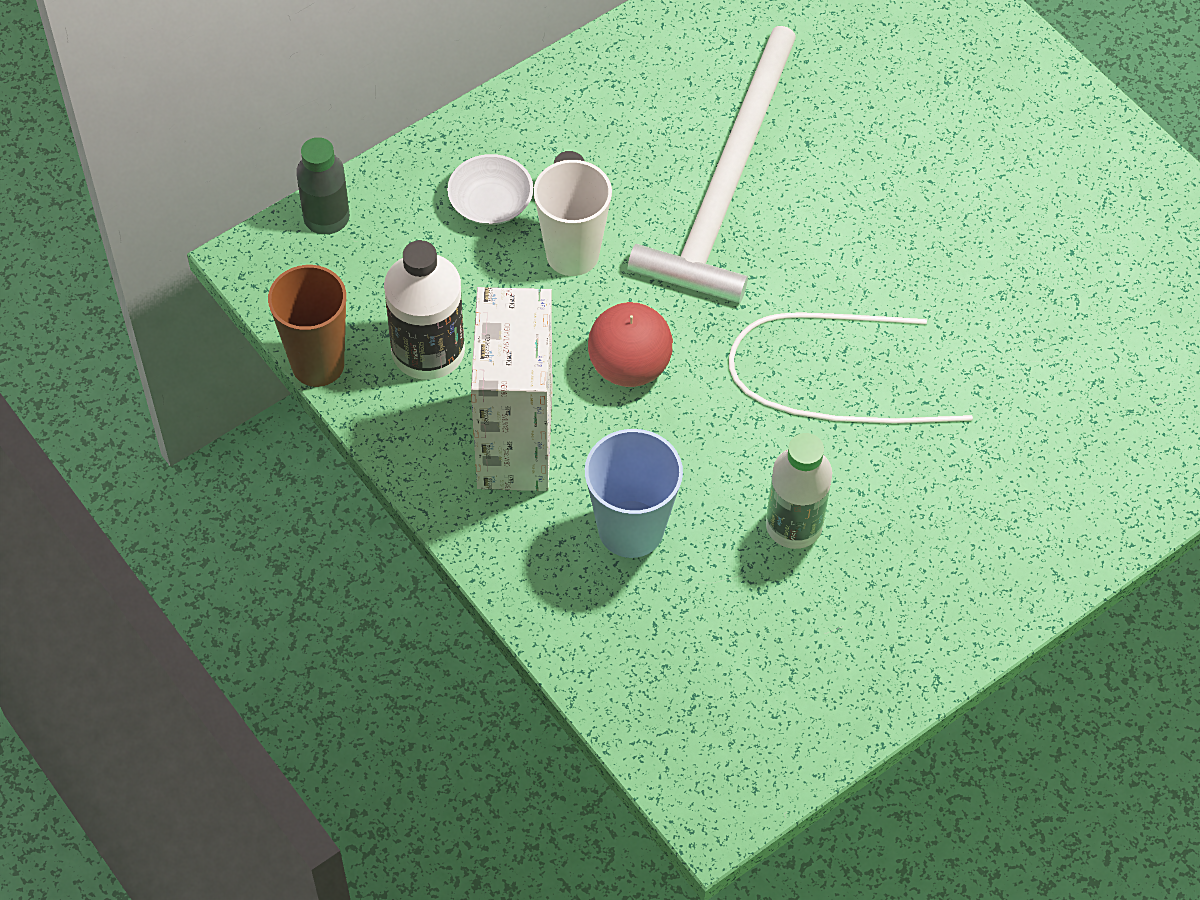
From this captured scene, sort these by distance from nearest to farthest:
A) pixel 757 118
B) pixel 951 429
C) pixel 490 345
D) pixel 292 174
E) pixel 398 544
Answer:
pixel 490 345, pixel 951 429, pixel 757 118, pixel 292 174, pixel 398 544

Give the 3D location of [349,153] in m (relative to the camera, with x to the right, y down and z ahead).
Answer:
(-0.274, -0.324, 2.738)

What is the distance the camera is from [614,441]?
7.073ft

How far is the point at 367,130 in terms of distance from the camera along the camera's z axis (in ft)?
8.951

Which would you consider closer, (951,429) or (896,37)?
(951,429)

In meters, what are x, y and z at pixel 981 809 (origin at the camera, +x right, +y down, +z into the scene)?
(0.421, 0.396, 2.763)

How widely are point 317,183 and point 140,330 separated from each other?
495 mm

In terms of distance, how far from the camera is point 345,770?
277.9cm

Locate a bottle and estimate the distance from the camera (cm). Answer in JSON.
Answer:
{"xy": [322, 187], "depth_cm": 231.7}

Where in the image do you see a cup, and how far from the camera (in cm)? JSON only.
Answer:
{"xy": [632, 485], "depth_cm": 221.1}

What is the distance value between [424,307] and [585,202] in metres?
0.223

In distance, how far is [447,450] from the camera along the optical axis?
7.410 ft

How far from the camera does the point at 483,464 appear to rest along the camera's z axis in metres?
2.200

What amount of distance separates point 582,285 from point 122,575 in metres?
0.890

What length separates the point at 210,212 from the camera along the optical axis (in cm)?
265.5

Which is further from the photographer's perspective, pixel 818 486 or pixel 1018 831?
pixel 1018 831

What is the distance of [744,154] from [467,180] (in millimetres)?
267

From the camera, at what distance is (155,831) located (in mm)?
2080

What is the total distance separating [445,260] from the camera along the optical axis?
222.8 cm
